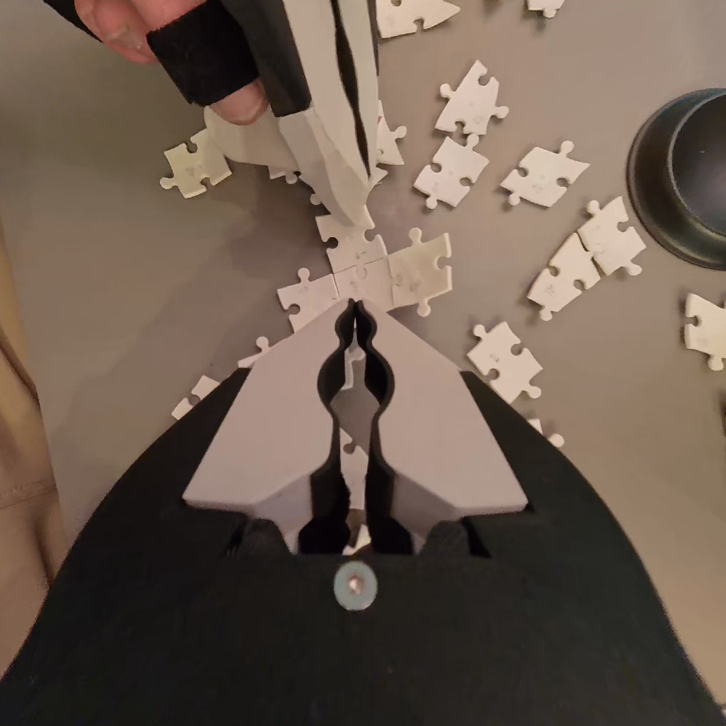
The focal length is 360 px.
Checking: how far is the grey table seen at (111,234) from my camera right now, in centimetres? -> 17.4
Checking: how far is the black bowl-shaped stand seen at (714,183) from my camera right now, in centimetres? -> 16.3
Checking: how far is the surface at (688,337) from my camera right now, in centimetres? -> 17.2
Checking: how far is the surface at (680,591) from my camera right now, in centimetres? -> 17.4
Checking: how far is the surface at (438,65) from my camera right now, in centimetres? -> 17.5
